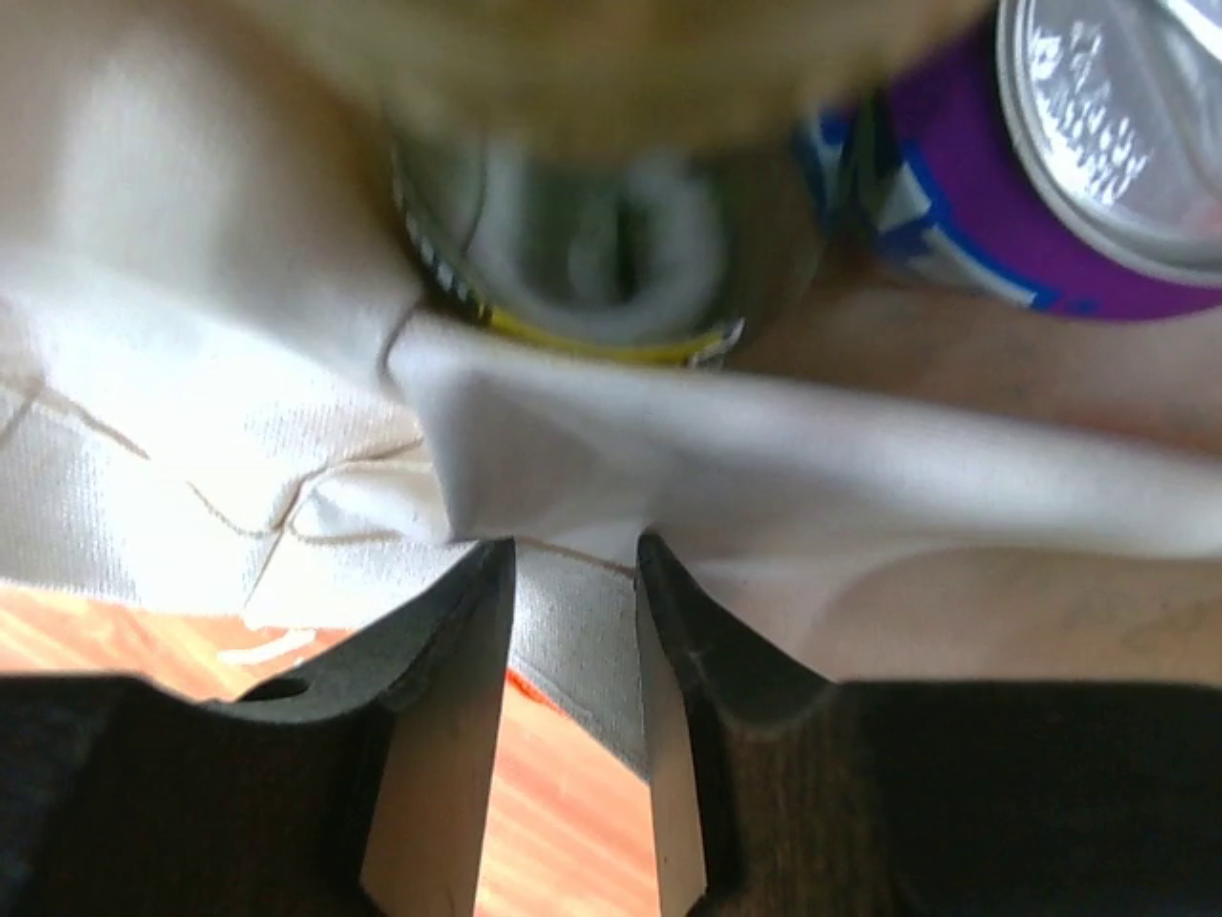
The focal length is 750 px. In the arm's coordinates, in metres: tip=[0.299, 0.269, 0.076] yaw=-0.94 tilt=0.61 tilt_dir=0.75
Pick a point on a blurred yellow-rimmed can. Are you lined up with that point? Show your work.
Blurred yellow-rimmed can: at (573, 268)
Spot straight below the gripper: (577, 536)
Offset right in the picture ≈ 0.003 m
Offset up in the picture ≈ 0.056 m
Picture right, in the arm's axes = (cos(yaw), sin(yaw)) = (cos(-0.94), sin(-0.94)) = (0.590, -0.808)
Picture up, in the arm's axes = (-sin(yaw), cos(yaw)) = (0.808, 0.590)
Move = offset right × picture right + offset up × picture up = 0.003 × (0.590, -0.808) + 0.056 × (0.808, 0.590) = (0.047, 0.031) m
Target = tip + move = (0.299, 0.269) + (0.047, 0.031) = (0.346, 0.300) m
Distance to move = √(0.047² + 0.031²) = 0.056 m
Lined up (within 0.02 m)? 0.056 ≥ 0.02, so no
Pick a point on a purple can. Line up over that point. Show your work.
Purple can: at (1091, 172)
Spot straight below the gripper: (577, 536)
Offset right in the picture ≈ 0.063 m
Offset up in the picture ≈ 0.067 m
Picture right, in the arm's axes = (cos(yaw), sin(yaw)) = (cos(-0.94), sin(-0.94)) = (0.590, -0.808)
Picture up, in the arm's axes = (-sin(yaw), cos(yaw)) = (0.808, 0.590)
Move = offset right × picture right + offset up × picture up = 0.063 × (0.590, -0.808) + 0.067 × (0.808, 0.590) = (0.091, -0.011) m
Target = tip + move = (0.299, 0.269) + (0.091, -0.011) = (0.390, 0.258) m
Distance to move = √(0.091² + (-0.011)²) = 0.092 m
Lined up already (within 0.02 m)? 0.092 ≥ 0.02, so no
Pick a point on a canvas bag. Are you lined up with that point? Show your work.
Canvas bag: at (230, 383)
Spot straight below the gripper: (577, 536)
Offset right in the picture ≈ -0.072 m
Offset up in the picture ≈ 0.032 m
Picture right, in the arm's axes = (cos(yaw), sin(yaw)) = (cos(-0.94), sin(-0.94)) = (0.590, -0.808)
Picture up, in the arm's axes = (-sin(yaw), cos(yaw)) = (0.808, 0.590)
Move = offset right × picture right + offset up × picture up = -0.072 × (0.590, -0.808) + 0.032 × (0.808, 0.590) = (-0.017, 0.077) m
Target = tip + move = (0.299, 0.269) + (-0.017, 0.077) = (0.282, 0.346) m
Distance to move = √((-0.017)² + 0.077²) = 0.079 m
Lined up (within 0.02 m)? 0.079 ≥ 0.02, so no
